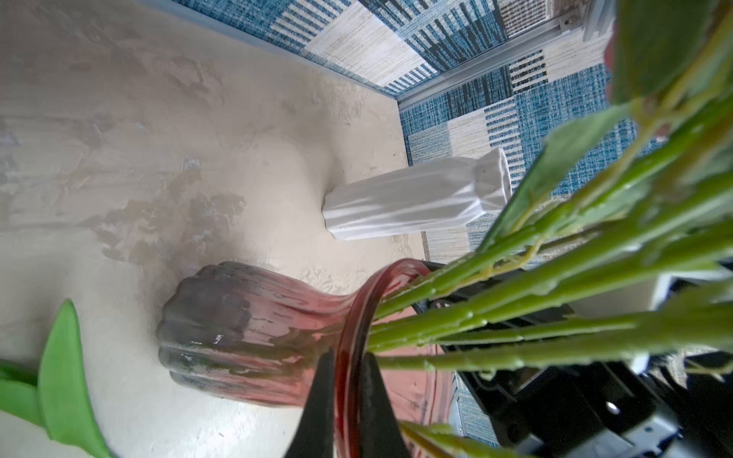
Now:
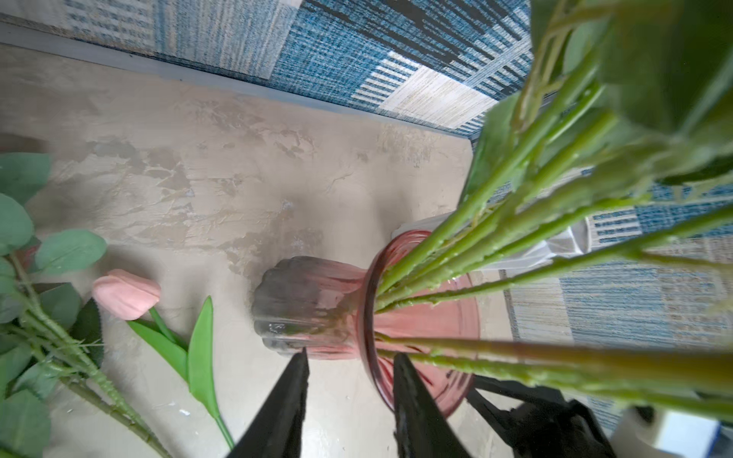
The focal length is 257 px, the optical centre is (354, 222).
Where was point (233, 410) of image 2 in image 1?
[132, 440]
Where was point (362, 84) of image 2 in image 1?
[284, 11]
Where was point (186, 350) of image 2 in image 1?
[33, 385]
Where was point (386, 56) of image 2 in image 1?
out of view
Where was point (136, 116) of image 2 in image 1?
out of view
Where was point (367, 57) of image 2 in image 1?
out of view
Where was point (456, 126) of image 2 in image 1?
[384, 84]
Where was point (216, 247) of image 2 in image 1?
[75, 225]
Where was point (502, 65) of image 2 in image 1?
[434, 18]
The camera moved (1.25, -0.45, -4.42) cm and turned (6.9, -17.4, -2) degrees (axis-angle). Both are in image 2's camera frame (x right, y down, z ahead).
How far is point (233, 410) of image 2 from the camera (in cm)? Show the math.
Match in image 1: (132, 440)
Lens distortion: small, but non-square pixels can throw off triangulation
Depth by eye ≈ 26.3 cm
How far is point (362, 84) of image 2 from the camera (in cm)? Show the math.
Match in image 1: (284, 11)
Lens distortion: small, but non-square pixels can throw off triangulation
Depth by eye ≈ 40.5 cm
